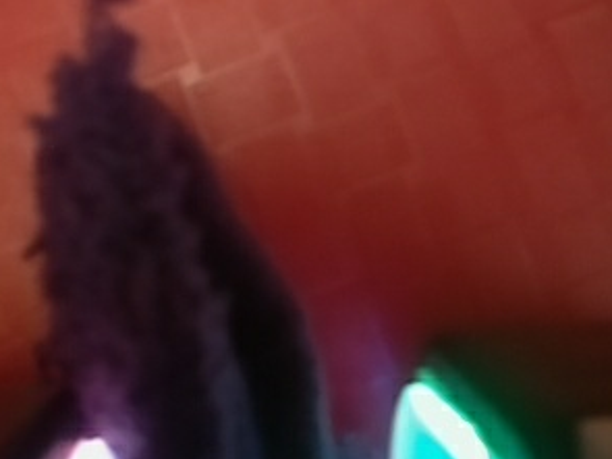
Relative to the camera, the surface at (569, 121) sits at a depth of 0.079 m.
Measured from the camera, the surface at (220, 71) is 0.077 m away.
From the viewpoint of this photo, the surface at (303, 5) is 0.077 m away.
The camera sees the surface at (30, 25) at a depth of 0.075 m.
